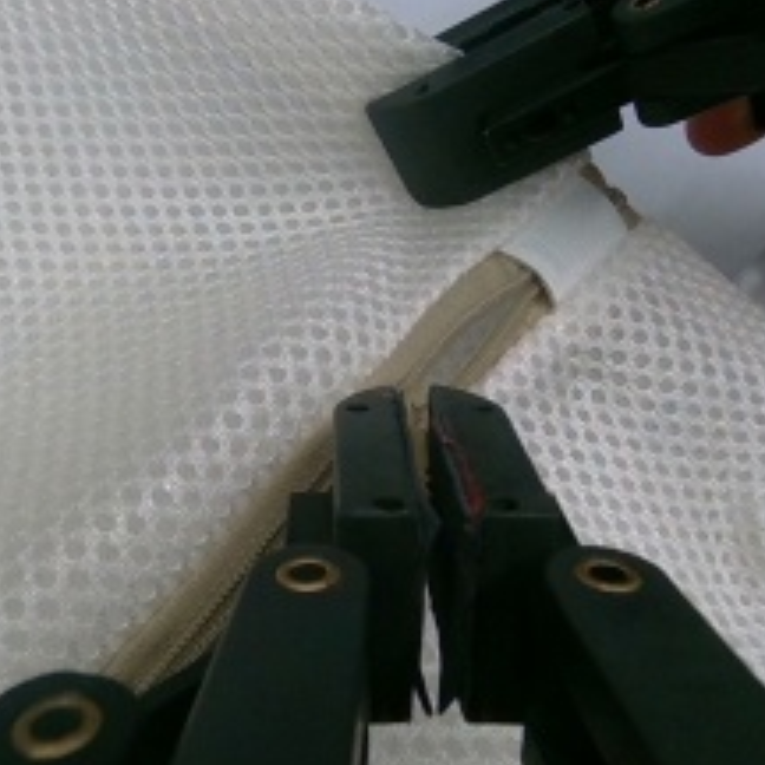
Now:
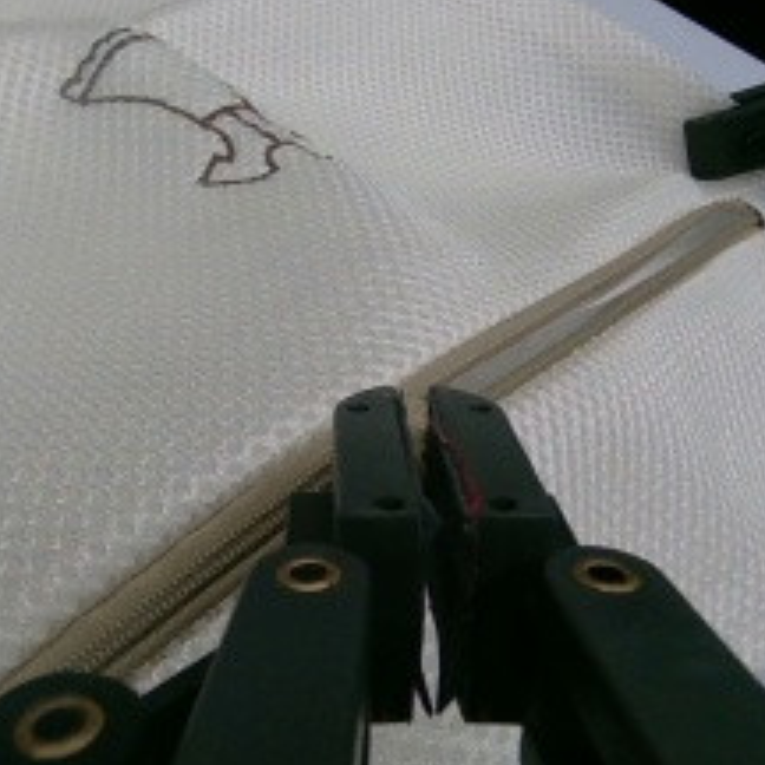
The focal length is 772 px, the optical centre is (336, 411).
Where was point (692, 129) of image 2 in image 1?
[383, 118]
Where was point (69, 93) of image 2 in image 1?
out of view
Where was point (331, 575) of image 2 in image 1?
on the gripper
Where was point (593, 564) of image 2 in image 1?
on the gripper
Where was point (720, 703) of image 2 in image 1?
on the gripper
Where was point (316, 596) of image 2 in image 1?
on the gripper
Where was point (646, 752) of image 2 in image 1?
on the gripper
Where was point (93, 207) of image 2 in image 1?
out of view
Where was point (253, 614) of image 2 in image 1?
on the gripper
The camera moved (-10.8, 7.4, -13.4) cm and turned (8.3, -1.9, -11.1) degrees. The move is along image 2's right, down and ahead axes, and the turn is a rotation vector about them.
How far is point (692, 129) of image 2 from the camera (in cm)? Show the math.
Match in image 1: (383, 118)
Lens distortion: small
With the camera's turn undone = (383, 118) rotated by (-8.3, 1.9, 11.1) degrees = (449, 255)
Parallax in x = 449 − 692 = -243 px
Pixels from centre = 449 − 336 = 113 px
Depth = (focal length × move right − pixels from centre × move ahead) ÷ parallax = (772 × (-10.8) − 113 × (-13.4)) ÷ (-243) = (-8337.6 − (-1514.2)) ÷ (-243) = -6823.4 ÷ (-243) = 28.1 cm
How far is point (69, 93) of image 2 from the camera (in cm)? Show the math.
Match in image 1: out of view, so can't triangulate
Depth ≈ 22.5 cm
